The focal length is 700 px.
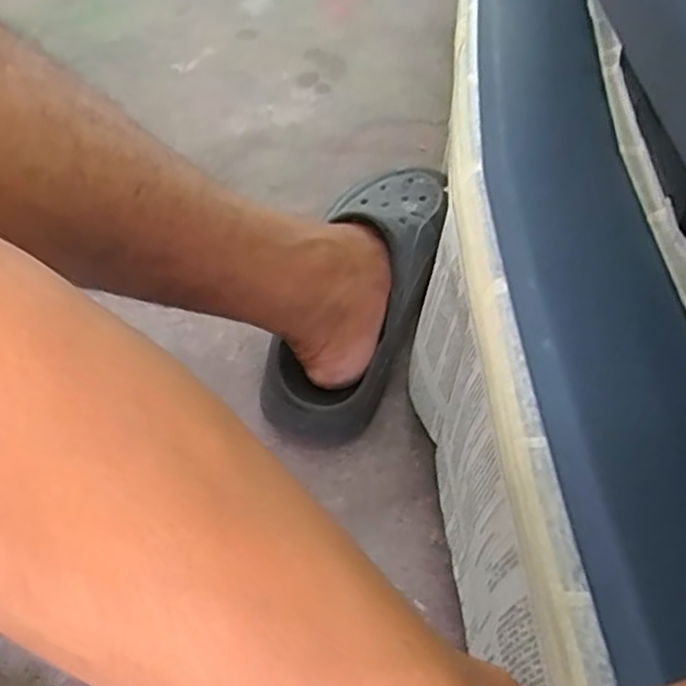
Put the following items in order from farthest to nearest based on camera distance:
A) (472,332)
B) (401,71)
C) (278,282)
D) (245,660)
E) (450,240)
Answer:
(401,71)
(278,282)
(450,240)
(472,332)
(245,660)

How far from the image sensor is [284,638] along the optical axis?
0.525 feet

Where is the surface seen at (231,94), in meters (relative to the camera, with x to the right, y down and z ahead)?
(-0.122, -0.270, 0.815)

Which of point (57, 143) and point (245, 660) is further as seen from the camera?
point (57, 143)

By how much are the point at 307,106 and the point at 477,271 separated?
47.7cm

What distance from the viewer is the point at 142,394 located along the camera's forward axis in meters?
0.187

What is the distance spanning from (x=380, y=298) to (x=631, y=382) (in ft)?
0.833

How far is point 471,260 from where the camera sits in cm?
39.7

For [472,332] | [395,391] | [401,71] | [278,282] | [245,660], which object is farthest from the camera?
[401,71]

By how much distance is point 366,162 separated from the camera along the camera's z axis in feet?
2.453

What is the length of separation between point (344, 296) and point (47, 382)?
0.350 m

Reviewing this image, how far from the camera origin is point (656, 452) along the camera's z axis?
286mm

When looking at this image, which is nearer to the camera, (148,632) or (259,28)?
(148,632)

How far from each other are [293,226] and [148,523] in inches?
14.11

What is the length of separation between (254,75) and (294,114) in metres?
0.083

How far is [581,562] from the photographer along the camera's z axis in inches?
10.69

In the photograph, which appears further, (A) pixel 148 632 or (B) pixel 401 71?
(B) pixel 401 71

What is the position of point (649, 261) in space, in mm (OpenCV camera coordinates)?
(153, -39, 357)

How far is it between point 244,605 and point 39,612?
0.053 metres

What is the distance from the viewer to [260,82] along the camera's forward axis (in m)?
0.824

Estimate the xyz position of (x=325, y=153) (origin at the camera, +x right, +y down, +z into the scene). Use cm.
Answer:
(-1.8, -19.4, 76.2)

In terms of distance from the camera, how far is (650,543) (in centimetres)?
26.6

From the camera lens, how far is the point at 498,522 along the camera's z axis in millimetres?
323
